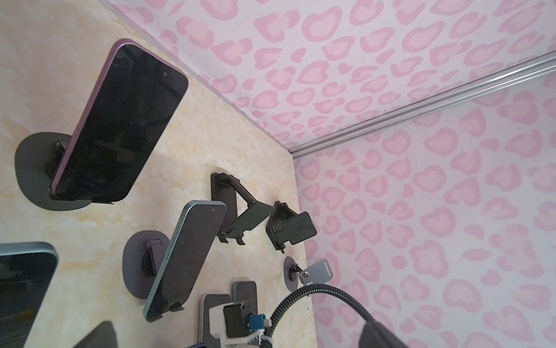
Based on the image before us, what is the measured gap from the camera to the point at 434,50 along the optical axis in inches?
25.27

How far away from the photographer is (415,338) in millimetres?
699

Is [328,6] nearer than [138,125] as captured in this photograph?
No

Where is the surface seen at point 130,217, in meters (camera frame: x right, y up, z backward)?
(-0.194, -0.054, -0.311)

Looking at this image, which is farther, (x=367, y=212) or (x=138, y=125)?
(x=367, y=212)

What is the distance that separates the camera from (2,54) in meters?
0.228

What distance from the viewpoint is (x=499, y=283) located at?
664 millimetres

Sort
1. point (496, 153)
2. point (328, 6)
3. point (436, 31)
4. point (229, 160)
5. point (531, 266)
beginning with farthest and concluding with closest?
point (496, 153), point (531, 266), point (436, 31), point (229, 160), point (328, 6)

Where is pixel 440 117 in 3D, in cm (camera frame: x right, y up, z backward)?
(43.5, 14.1, -79.9)

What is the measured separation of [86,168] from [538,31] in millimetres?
871

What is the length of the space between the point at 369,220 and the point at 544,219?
1.138 ft

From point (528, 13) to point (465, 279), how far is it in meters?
0.534

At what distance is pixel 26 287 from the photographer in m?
0.121

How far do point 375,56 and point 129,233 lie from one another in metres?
0.599

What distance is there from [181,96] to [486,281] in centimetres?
78.1

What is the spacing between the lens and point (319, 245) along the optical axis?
0.859 metres

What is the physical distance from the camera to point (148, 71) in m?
0.197

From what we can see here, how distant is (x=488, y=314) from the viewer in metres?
0.657

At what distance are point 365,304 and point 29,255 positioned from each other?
0.810m

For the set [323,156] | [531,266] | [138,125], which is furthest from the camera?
[323,156]

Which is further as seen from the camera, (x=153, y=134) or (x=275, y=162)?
(x=275, y=162)

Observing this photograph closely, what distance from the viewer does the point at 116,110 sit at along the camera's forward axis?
196mm

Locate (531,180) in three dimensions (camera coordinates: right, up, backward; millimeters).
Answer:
(566, -18, -688)
